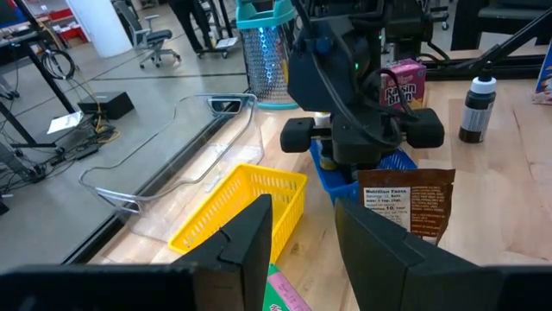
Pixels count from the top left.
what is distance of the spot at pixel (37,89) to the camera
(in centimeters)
roughly 381.2 cm
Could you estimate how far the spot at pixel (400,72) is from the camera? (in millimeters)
roughly 392 mm
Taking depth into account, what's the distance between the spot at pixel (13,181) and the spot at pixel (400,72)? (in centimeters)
roughly 308.1 cm
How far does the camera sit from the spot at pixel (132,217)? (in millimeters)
roughly 436 mm
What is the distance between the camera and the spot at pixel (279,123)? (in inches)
roughly 23.1 in
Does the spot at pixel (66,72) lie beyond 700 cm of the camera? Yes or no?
no
